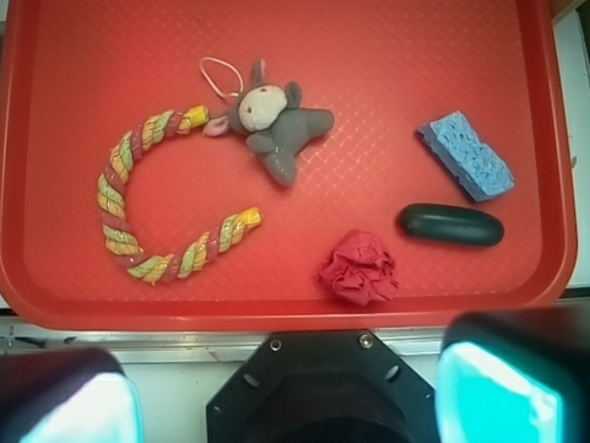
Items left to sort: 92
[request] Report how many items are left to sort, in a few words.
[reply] 92 items
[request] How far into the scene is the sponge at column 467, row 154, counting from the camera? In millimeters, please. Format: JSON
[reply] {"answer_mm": 287}
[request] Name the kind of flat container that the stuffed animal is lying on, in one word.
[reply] Tray
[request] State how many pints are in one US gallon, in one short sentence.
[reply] There are 8 pints in one US gallon.
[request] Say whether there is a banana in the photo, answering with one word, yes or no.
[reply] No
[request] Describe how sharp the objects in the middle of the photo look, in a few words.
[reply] Fairly sharp and clear
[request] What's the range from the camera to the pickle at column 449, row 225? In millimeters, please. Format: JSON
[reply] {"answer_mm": 281}
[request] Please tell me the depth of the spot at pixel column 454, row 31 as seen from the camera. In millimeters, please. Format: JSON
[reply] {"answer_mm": 305}
